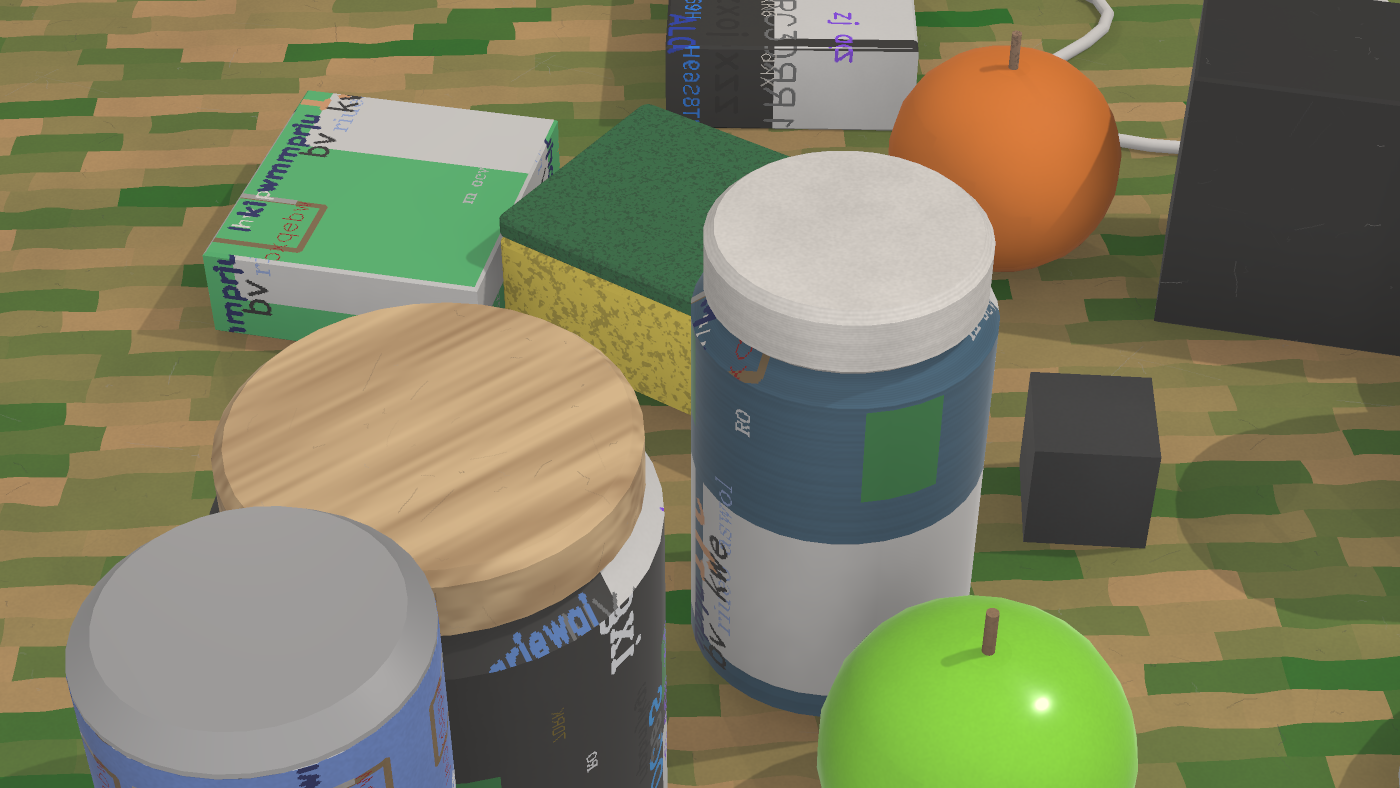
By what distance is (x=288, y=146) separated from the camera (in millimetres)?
609

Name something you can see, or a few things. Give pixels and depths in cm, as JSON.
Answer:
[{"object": "box", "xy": [373, 213], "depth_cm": 58.5}, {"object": "jar", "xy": [487, 520], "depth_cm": 37.0}]

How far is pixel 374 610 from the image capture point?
324 millimetres

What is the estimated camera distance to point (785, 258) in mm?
427

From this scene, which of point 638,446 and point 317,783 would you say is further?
point 638,446

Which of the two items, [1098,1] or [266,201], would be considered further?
[1098,1]

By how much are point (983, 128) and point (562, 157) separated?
13.6 cm

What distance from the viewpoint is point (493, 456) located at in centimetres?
38.2

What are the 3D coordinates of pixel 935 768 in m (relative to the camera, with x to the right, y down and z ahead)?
(0.043, 0.068, 0.414)

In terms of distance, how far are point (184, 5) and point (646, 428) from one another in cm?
25.2

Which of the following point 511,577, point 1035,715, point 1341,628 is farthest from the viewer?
point 1341,628

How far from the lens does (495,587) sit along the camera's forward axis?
0.36 metres

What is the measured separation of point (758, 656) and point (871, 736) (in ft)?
0.19

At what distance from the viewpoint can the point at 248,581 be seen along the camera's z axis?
12.94 inches

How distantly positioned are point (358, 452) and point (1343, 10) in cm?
30.6

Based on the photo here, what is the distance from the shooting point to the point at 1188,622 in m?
0.51

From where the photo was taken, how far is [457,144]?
0.61 m

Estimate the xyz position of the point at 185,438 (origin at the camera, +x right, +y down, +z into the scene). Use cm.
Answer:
(-12.6, 1.1, 55.6)
